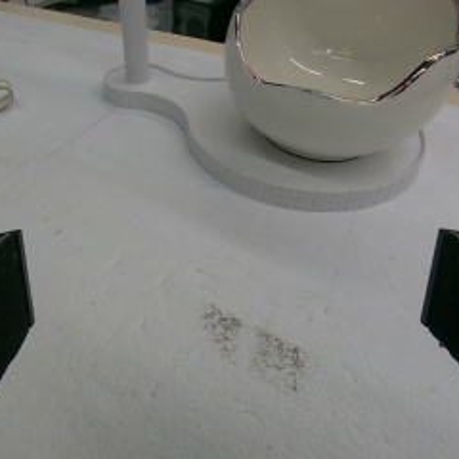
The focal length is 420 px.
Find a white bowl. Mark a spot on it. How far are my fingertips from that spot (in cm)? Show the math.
Where the fingertips would meet: pixel (213, 261), depth: about 11.2 cm
White bowl: pixel (349, 71), depth: about 27.9 cm
Forward = object depth - fingertip depth = 27.9 - 11.2 = 16.7 cm
Right of the fingertips: about 10.5 cm
Down from the fingertips: about -11.6 cm
Straight-line distance = sqrt(forward^2 + right^2 + down^2) = sqrt(16.7^2 + 10.5^2 + (-11.6)^2) = 22.9 cm
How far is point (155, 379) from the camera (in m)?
0.173
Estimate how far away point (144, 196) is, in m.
0.259
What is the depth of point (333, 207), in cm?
24.6
